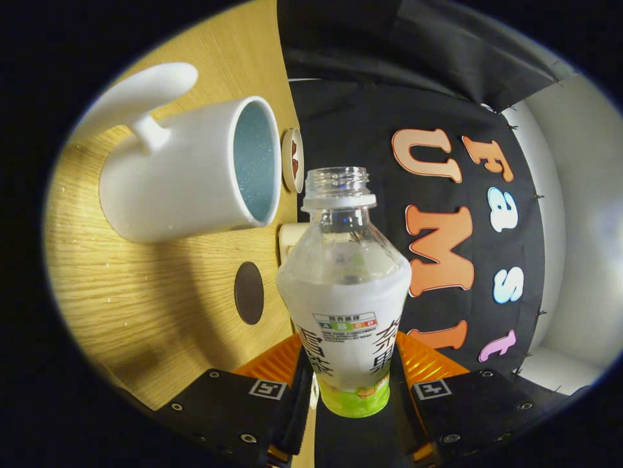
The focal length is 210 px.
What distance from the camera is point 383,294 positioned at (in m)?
0.071

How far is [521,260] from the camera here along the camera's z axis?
25.13 inches

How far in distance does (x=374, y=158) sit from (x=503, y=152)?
0.837 metres

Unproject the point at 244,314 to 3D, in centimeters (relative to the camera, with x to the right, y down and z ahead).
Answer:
(-9.8, 12.5, 27.0)

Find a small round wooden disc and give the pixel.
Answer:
[293,160]

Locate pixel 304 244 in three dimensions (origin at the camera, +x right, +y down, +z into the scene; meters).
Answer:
(-0.003, 0.005, 0.089)

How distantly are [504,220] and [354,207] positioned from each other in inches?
40.36

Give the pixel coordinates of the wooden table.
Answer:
(146,312)

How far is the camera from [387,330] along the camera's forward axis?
8.0 centimetres

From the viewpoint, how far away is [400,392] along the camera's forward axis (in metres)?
0.064

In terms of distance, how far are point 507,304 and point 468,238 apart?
461 mm

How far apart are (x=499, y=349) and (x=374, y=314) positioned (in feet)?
3.906

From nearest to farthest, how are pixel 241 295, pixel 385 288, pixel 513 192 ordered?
pixel 385 288, pixel 241 295, pixel 513 192

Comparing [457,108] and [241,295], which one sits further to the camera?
[457,108]

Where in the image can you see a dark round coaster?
(249, 292)

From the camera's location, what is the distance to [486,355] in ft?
1.906

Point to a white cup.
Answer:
(185, 175)

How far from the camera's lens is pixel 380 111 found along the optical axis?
0.746 metres

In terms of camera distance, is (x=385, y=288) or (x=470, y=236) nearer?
(x=385, y=288)

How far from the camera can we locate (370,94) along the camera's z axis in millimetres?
751

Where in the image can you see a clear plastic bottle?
(348, 286)

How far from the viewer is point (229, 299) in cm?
24.4
